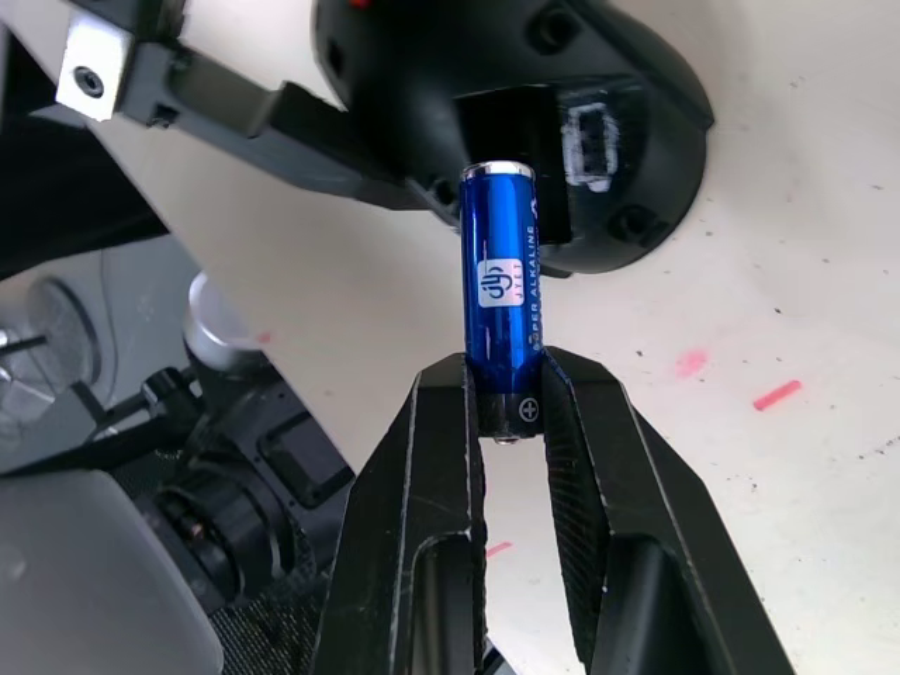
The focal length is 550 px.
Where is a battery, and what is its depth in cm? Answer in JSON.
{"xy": [498, 207], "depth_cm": 9.9}
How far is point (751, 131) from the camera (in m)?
0.111
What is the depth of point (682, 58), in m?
0.104
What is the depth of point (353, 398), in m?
0.195
